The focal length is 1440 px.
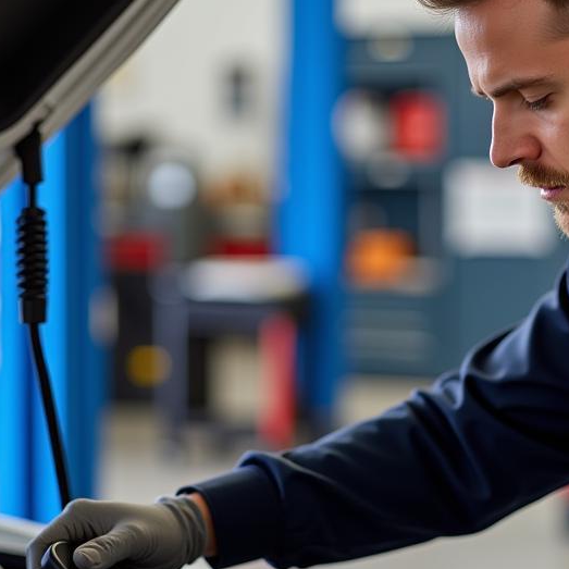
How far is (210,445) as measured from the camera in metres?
6.56

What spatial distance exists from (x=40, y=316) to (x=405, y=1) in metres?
7.67

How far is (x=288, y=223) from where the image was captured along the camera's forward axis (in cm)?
667

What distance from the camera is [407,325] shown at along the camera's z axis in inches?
338

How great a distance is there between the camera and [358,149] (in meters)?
8.89

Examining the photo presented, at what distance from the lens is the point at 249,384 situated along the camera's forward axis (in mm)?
8191

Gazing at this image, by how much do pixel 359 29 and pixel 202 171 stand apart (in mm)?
1441

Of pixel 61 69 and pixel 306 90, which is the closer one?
pixel 61 69

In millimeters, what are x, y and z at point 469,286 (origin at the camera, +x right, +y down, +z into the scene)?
(1076, 11, 8326)

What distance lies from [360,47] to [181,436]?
3278 millimetres

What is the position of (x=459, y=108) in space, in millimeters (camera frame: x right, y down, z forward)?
(1011, -1018, 8296)

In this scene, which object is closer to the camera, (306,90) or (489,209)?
(306,90)

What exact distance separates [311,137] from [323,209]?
33 centimetres

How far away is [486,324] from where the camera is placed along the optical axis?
8.27m

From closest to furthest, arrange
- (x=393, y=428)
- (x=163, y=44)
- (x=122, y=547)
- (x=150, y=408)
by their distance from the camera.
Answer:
(x=122, y=547) → (x=393, y=428) → (x=150, y=408) → (x=163, y=44)

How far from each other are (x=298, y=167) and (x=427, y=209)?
91.9 inches

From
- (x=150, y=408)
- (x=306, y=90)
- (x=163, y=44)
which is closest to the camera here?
(x=306, y=90)

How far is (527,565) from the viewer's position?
456 centimetres

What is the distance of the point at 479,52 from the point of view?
1251 mm

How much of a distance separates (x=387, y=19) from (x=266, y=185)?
4.38 ft

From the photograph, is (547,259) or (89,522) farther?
(547,259)

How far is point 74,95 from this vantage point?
1492 mm

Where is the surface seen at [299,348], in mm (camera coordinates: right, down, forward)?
(69, 292, 6529)
